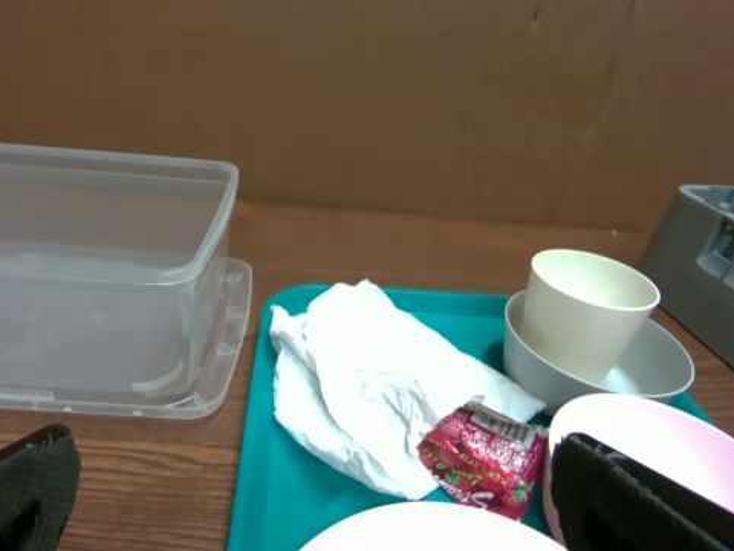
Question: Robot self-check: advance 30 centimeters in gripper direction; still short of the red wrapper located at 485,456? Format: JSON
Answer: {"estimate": false}

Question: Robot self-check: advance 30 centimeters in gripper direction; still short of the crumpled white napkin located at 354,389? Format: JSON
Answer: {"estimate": false}

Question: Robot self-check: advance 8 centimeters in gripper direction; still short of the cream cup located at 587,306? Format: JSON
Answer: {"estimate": true}

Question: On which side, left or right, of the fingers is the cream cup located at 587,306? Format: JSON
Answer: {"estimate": "right"}

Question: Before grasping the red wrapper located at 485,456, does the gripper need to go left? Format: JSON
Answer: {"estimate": false}

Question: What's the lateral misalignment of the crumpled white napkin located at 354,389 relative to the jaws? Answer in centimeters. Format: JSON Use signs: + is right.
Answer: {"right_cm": 2.2}

